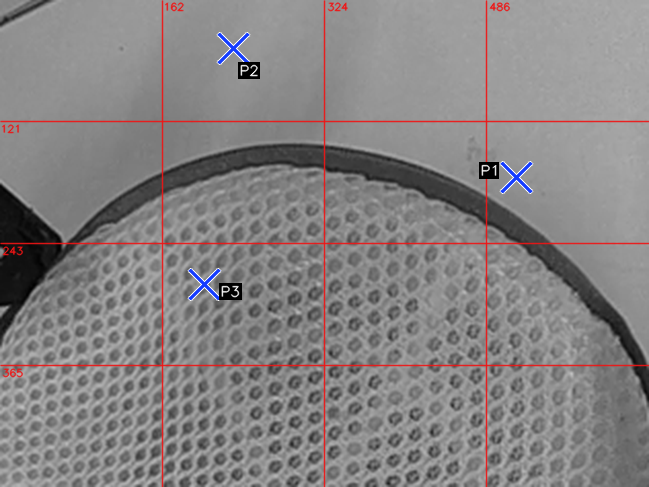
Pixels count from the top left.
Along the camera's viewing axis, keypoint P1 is 11.7 inches out.
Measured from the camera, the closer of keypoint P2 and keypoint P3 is keypoint P3.
